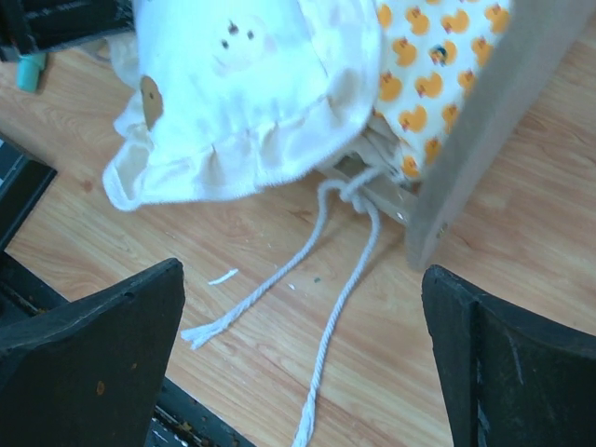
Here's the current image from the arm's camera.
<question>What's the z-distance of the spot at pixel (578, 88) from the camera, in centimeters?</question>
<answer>Roughly 35.2 cm</answer>
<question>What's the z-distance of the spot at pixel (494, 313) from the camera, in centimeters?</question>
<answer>Roughly 9.0 cm</answer>
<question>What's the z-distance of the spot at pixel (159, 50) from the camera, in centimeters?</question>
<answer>Roughly 24.9 cm</answer>
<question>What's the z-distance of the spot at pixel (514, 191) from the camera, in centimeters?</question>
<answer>Roughly 34.7 cm</answer>
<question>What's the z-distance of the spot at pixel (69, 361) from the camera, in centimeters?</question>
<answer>Roughly 8.5 cm</answer>
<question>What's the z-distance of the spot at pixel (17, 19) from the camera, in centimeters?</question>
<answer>Roughly 24.1 cm</answer>
